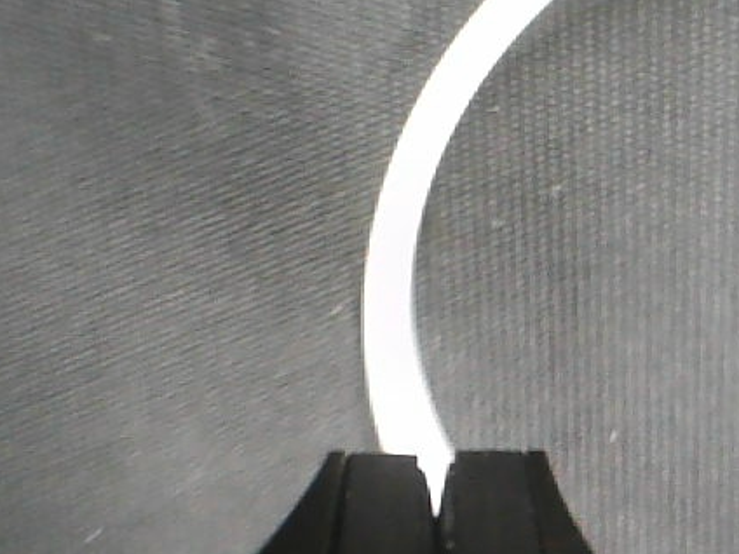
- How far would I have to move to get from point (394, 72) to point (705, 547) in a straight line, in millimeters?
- 113 millimetres
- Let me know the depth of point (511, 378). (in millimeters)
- 169 millimetres
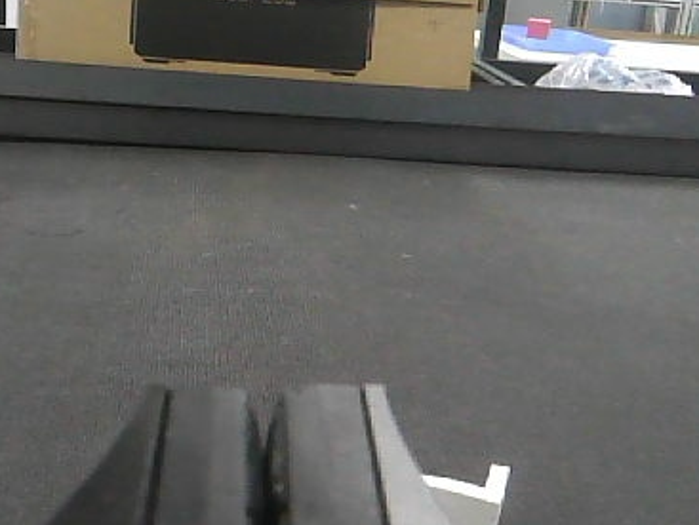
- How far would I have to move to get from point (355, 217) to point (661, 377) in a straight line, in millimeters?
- 285 millimetres
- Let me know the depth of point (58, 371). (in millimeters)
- 482 millimetres
